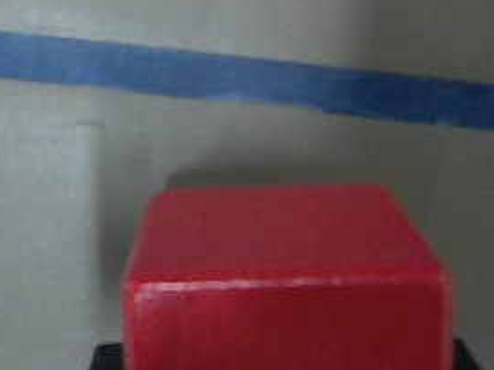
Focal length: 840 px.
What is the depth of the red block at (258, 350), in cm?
13.4
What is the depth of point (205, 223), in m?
0.158
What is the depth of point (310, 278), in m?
0.134
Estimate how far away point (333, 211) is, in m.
0.163
